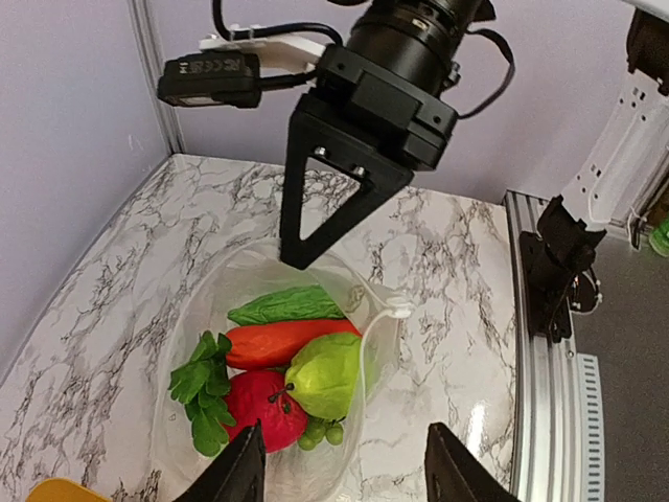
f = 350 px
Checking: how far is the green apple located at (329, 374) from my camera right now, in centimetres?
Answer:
Somewhere near 23.2 centimetres.
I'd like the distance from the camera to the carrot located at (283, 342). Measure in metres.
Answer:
The depth is 0.289 metres.
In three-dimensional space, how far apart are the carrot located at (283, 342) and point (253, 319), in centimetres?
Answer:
It's about 5.0 centimetres.
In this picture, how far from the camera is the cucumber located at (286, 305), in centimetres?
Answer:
I'd say 32.7 centimetres.
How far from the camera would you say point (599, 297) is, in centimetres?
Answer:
The camera is 45.9 centimetres from point (599, 297).
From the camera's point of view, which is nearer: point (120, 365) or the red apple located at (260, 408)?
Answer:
The red apple located at (260, 408) is closer.
